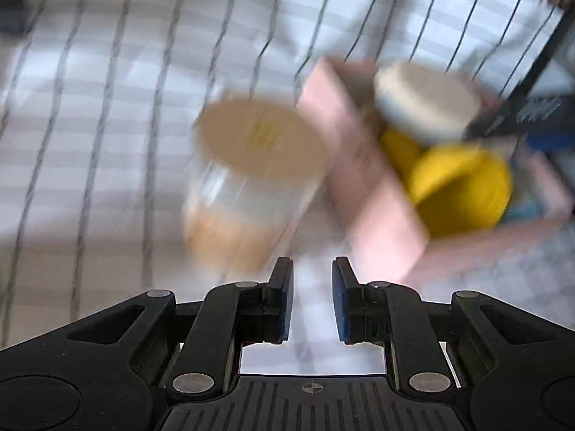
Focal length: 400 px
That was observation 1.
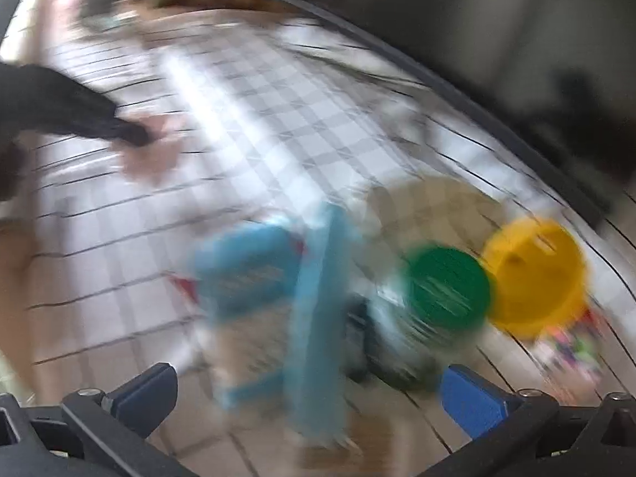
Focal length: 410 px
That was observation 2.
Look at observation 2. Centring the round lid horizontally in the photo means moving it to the left.
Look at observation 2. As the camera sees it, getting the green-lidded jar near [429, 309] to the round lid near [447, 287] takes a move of 0.6 inches right, 0.5 inches up and 0.4 inches forward.
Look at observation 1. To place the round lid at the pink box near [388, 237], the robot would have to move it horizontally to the right in the image.
